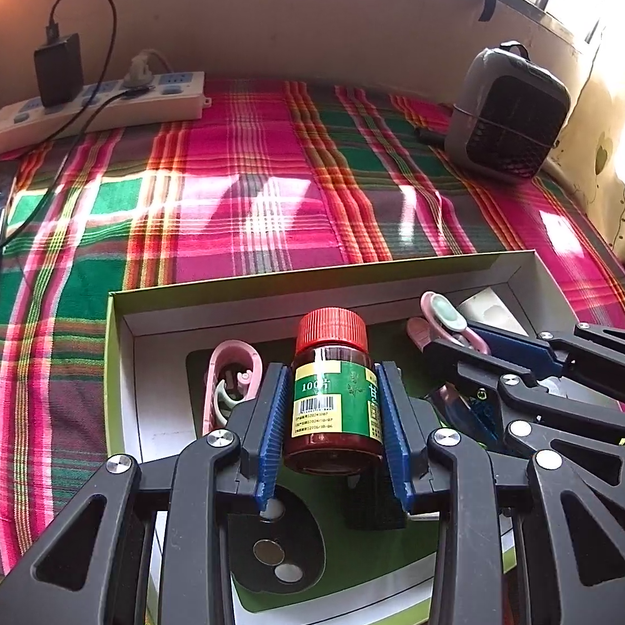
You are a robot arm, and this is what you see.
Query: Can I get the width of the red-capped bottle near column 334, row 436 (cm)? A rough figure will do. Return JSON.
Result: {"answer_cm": 3}
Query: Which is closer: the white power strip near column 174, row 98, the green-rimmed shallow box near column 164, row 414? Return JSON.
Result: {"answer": "green-rimmed shallow box"}
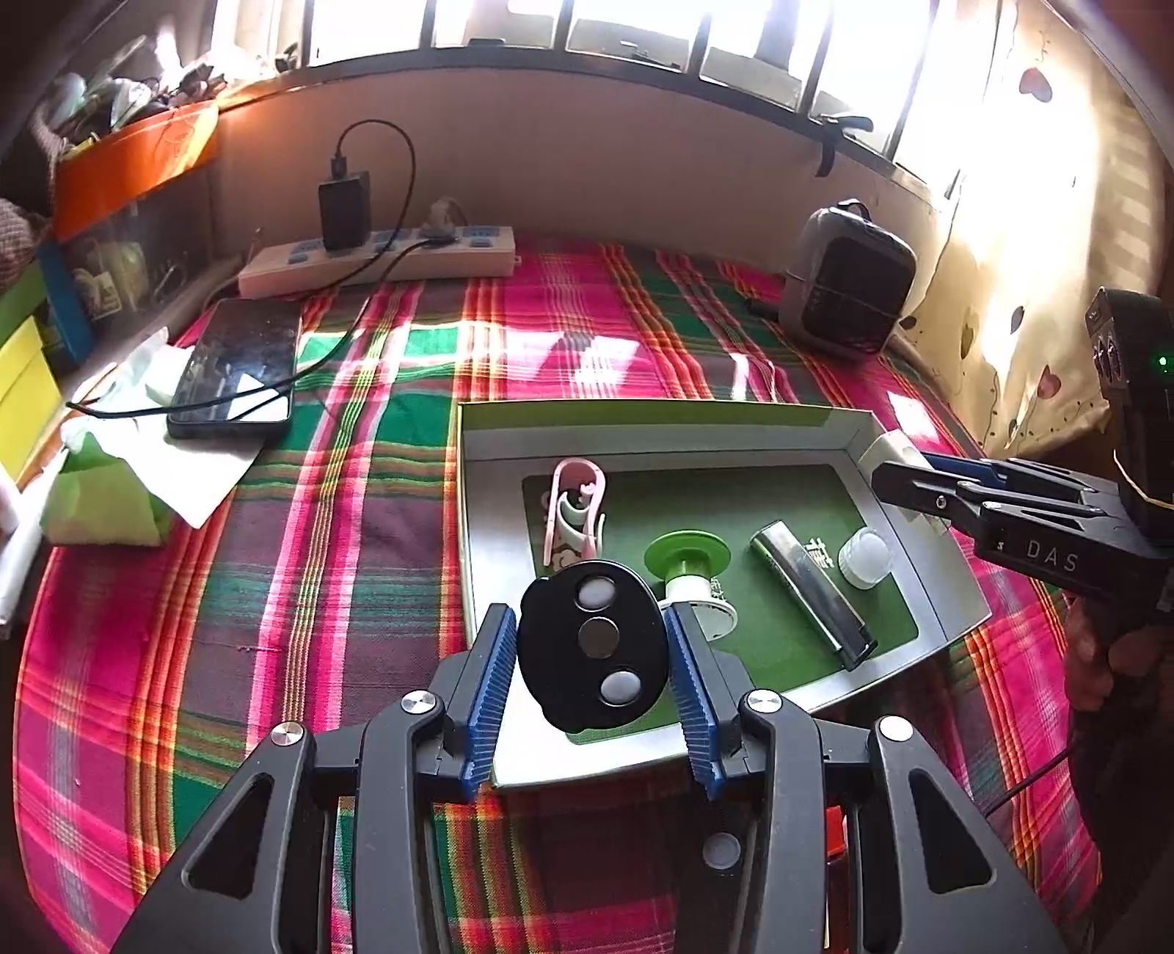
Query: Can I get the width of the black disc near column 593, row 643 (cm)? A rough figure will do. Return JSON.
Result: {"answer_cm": 4}
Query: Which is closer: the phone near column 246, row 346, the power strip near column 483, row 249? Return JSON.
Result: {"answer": "phone"}
